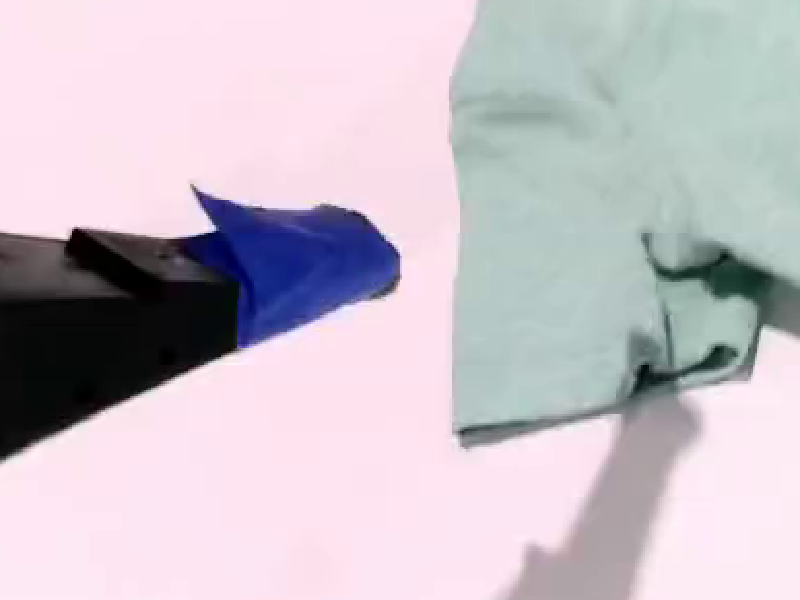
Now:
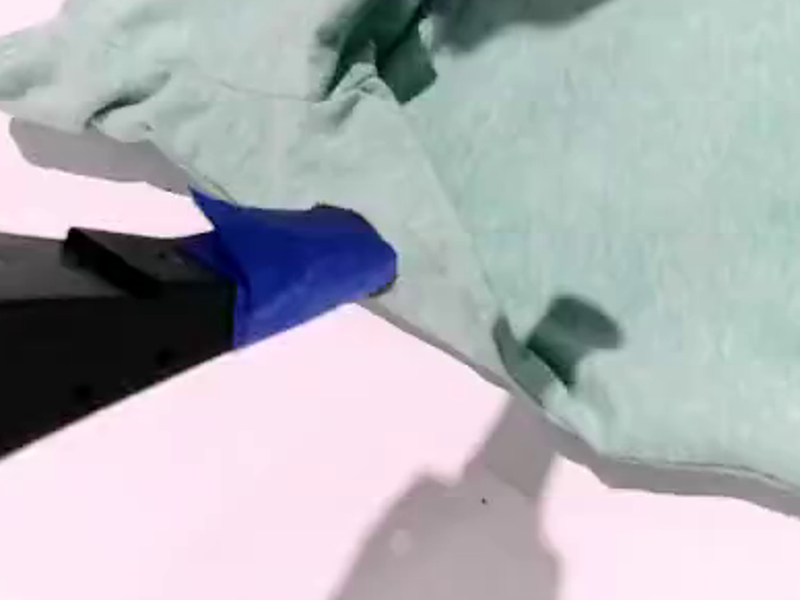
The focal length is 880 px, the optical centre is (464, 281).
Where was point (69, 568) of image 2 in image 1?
out of view
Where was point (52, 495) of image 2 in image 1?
[430, 562]
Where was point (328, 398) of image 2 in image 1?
out of view
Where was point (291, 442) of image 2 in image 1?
[751, 539]
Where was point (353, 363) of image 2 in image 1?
out of view
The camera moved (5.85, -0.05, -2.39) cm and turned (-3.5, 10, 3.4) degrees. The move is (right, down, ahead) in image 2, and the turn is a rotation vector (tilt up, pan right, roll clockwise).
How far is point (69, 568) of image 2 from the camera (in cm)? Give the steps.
In image 1: out of view, so can't triangulate
Depth by eye ~ 19.6 cm
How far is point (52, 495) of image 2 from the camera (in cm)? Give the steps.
In image 1: (430, 562)
Lens distortion: too large to triangulate
Depth by eye ~ 20.5 cm
